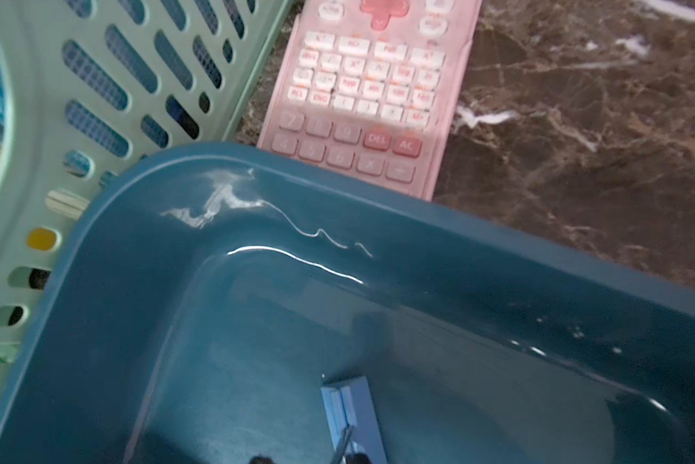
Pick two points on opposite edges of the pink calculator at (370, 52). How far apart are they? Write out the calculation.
True span ≈ 8.0 cm
Endpoints: (292, 32), (461, 77)
Span in pixels = sqrt((461 - 292)^2 + (77 - 32)^2) = 175 px
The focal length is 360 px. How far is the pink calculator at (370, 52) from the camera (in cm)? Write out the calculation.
Depth = focal length * true span / span in pixels = 360 * 8.0 / 175 = 16.5 cm
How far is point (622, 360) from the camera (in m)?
0.133
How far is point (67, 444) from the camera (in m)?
0.138
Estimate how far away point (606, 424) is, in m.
0.138
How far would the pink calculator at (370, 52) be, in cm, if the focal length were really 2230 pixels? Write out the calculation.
Depth = focal length * true span / span in pixels = 2230 * 8.0 / 175 = 101.9 cm
